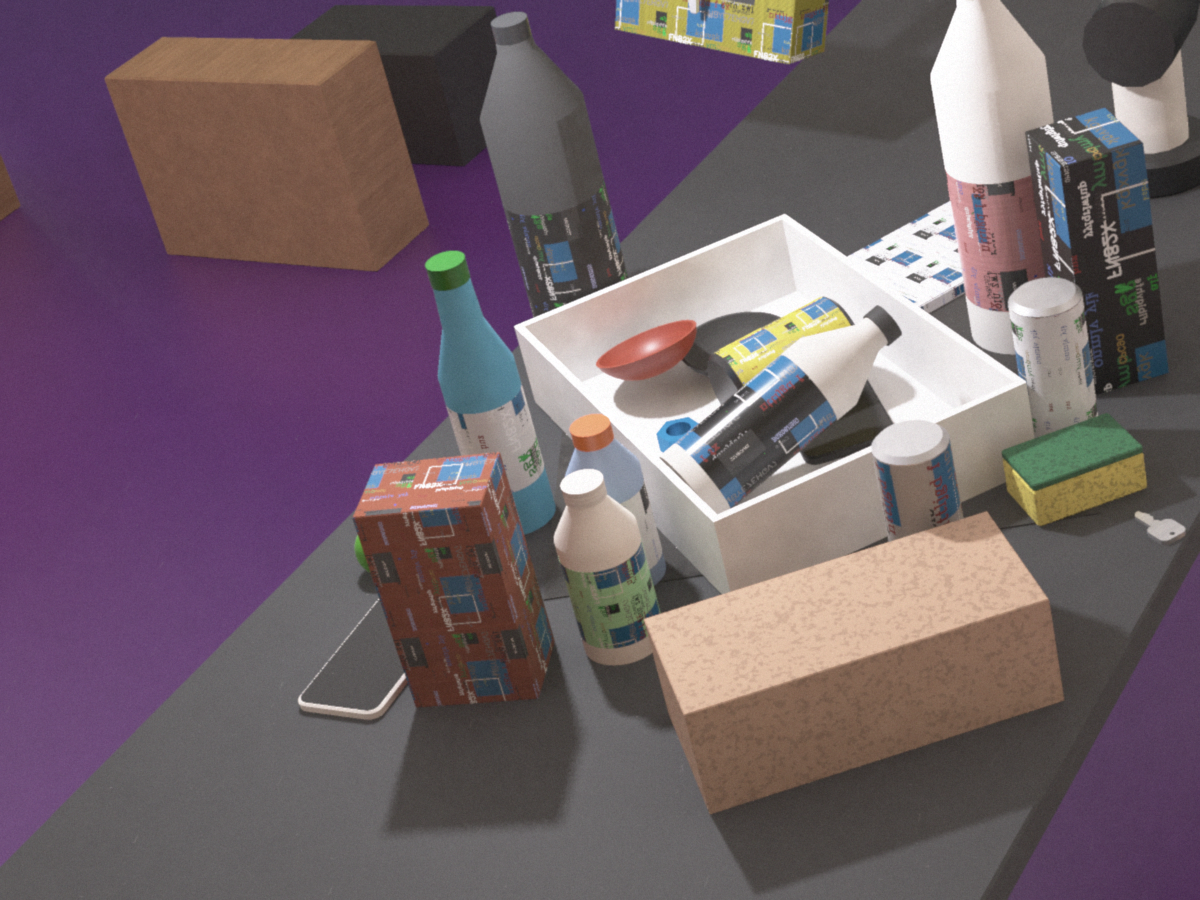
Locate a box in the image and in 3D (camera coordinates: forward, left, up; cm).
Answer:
[455,580], at (160.2, 9.9, -8.9)

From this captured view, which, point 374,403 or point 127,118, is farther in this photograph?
point 127,118

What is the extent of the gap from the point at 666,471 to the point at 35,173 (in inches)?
140.77

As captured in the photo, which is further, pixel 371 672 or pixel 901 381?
pixel 901 381

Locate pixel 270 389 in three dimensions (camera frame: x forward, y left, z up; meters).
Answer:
(3.946, 0.555, 0.102)

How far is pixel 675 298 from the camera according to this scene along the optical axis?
2008 millimetres

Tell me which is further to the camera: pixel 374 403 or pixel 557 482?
pixel 374 403

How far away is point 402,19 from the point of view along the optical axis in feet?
15.113

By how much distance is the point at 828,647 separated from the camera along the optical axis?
1488 mm

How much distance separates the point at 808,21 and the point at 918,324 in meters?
0.432

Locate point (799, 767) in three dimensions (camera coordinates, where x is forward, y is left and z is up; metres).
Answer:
(1.502, -0.128, -0.203)

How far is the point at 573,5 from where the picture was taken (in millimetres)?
5140

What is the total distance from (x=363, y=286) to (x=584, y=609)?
2.618m

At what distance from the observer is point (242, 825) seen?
160.4cm

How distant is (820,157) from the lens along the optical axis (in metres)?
2.280

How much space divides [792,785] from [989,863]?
15.0 cm

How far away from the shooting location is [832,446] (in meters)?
1.817

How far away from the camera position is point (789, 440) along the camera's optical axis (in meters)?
1.750
